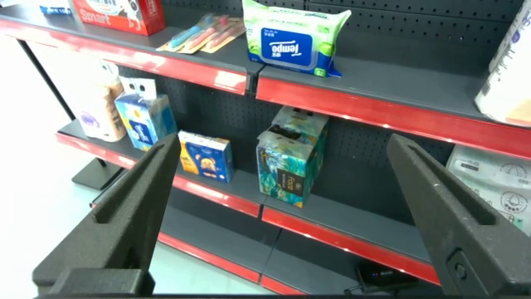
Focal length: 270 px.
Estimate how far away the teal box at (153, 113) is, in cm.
79.9
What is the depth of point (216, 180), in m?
0.777
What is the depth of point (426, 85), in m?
0.443
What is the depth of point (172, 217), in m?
1.042
